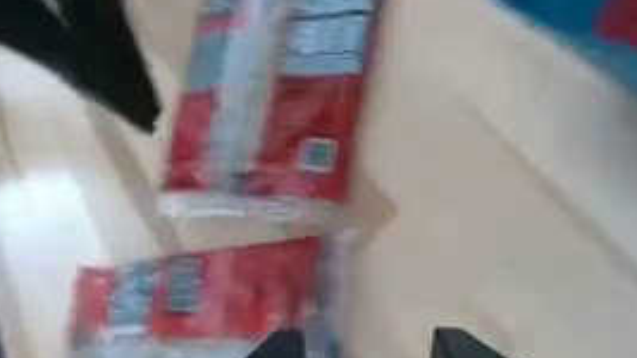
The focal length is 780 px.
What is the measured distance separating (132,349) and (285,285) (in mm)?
99

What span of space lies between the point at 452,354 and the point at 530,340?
18.4cm

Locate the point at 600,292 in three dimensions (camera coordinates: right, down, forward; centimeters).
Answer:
(9.3, 3.8, 25.6)

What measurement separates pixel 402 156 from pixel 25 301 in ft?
0.87

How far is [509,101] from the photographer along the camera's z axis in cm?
30.2

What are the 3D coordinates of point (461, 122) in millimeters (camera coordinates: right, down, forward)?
(57, -22, 312)

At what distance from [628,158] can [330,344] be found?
0.13 meters

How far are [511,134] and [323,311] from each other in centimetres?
10.3

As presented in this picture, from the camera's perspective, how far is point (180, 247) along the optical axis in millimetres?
381

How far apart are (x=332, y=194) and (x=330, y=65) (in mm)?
61

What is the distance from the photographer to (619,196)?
0.865 ft

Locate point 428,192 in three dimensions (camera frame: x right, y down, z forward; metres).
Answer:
(0.044, 0.006, 0.313)

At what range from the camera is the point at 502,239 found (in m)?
0.29

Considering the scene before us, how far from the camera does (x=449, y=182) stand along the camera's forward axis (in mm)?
308

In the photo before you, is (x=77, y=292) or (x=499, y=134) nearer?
(x=499, y=134)

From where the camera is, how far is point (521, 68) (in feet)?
0.99

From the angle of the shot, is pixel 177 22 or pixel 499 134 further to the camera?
pixel 177 22

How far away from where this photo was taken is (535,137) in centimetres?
29.0

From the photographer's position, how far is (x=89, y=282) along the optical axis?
1.366 feet

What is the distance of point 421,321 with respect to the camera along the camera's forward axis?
11.61 inches
